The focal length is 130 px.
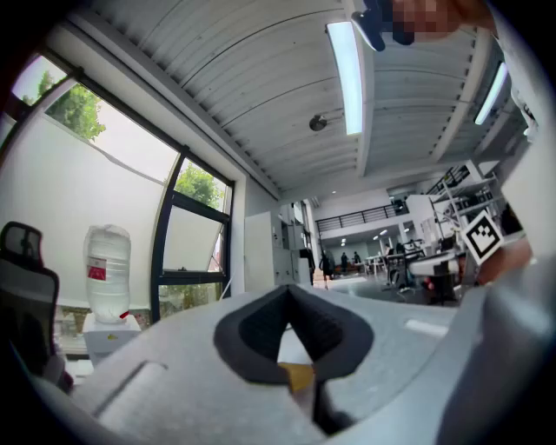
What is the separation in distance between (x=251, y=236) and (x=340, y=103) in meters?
2.00

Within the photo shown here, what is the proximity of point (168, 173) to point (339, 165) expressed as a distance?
2.66 m

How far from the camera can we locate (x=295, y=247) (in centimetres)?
197.5

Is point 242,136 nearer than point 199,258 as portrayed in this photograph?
No

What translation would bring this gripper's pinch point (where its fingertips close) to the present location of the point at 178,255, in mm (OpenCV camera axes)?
(-1174, 325, 1083)

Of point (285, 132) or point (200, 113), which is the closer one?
point (200, 113)

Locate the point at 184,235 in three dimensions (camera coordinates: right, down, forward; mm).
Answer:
(-1147, 165, 1294)

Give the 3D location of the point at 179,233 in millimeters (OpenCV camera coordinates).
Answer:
(-1176, 141, 1239)

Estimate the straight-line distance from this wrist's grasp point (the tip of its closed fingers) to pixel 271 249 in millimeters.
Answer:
1389

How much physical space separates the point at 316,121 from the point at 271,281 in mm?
1746

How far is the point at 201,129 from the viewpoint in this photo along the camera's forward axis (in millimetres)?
1212

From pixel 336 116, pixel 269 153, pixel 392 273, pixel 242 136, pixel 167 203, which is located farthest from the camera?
pixel 392 273

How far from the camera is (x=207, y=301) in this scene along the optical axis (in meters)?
1.35

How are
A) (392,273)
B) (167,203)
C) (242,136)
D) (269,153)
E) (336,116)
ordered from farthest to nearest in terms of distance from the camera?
(392,273) → (269,153) → (242,136) → (336,116) → (167,203)

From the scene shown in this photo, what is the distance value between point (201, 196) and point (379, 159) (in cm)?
310.9

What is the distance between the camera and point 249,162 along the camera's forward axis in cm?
195.4

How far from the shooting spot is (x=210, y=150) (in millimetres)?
1416

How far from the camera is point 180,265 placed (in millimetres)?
1189

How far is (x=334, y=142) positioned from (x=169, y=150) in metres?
2.23

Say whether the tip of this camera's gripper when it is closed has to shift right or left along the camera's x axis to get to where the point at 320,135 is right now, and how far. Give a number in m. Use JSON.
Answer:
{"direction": "right", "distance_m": 0.507}

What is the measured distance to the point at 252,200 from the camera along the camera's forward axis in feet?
6.70

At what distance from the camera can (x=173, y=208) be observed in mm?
1183

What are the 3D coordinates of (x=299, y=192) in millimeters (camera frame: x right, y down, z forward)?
(327, -626, 2852)

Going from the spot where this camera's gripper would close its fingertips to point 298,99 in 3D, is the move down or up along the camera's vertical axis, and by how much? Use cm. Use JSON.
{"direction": "up", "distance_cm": 143.7}

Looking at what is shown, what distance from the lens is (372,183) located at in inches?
90.83

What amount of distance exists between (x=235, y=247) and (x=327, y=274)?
2.10m

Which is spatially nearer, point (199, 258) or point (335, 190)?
point (199, 258)
